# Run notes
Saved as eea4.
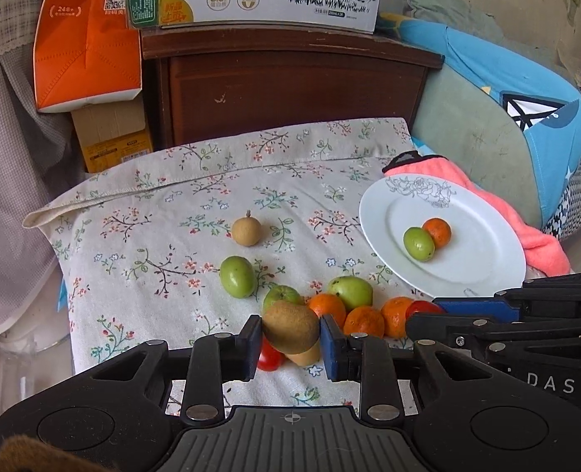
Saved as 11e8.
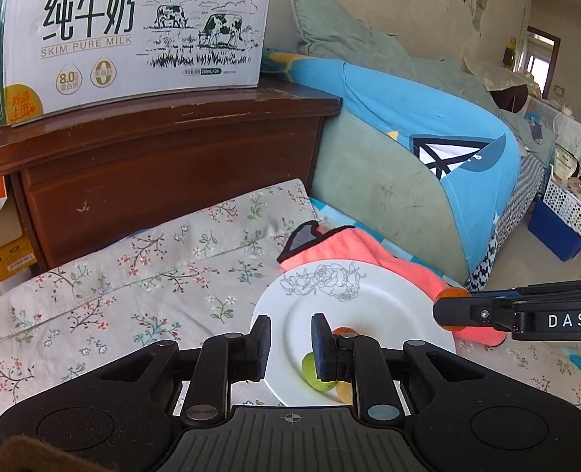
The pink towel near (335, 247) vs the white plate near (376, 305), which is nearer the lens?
the white plate
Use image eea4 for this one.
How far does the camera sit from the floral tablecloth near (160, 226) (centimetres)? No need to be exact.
around 29 cm
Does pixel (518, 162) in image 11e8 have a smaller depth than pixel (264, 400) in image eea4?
no
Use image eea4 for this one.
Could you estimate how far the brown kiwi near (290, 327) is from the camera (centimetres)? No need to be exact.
around 14 cm
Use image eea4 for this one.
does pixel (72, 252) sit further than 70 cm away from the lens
no
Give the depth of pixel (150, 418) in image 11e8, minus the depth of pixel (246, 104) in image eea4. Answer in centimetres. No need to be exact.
-33 cm
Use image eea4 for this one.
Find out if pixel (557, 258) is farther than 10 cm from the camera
yes
